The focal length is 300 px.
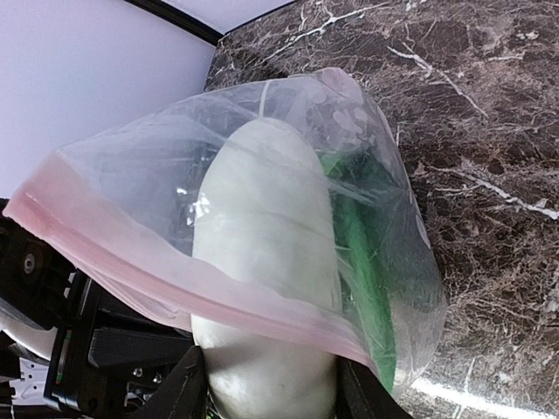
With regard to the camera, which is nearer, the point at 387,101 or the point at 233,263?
the point at 233,263

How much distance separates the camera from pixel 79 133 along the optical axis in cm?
52.1

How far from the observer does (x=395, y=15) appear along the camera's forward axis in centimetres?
33.6

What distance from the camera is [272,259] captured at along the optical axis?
8.5 centimetres

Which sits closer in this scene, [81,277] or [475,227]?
[81,277]

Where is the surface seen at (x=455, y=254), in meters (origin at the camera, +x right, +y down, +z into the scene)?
(0.182, 0.044, 0.255)

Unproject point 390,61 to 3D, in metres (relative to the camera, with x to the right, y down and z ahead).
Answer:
(0.156, -0.193, 0.336)

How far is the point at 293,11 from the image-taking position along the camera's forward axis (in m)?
0.49

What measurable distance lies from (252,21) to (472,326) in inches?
27.26

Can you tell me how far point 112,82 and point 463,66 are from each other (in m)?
0.65

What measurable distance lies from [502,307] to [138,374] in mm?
297

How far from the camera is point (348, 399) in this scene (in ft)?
0.24

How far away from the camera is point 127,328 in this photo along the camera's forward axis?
125 millimetres

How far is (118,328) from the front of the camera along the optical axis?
0.403ft

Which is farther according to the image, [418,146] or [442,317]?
[418,146]

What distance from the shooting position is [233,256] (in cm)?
8.4

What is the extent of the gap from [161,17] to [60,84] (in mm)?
302
